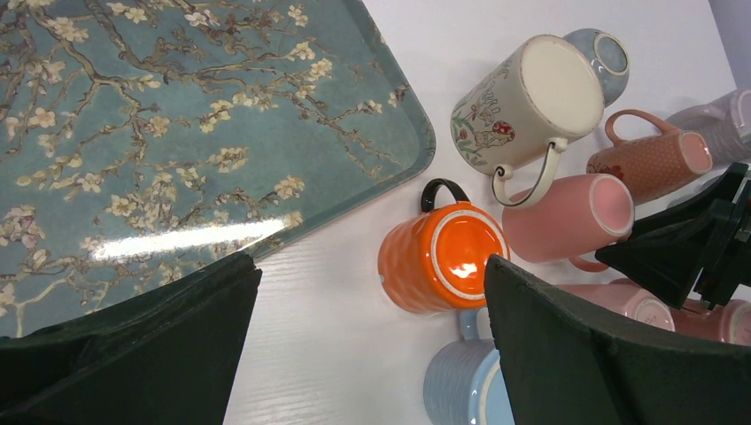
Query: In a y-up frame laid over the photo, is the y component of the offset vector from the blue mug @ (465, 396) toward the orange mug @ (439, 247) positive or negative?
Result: positive
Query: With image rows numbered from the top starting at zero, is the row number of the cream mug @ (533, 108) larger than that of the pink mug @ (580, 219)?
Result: no
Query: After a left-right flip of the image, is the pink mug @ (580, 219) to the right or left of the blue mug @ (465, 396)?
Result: left
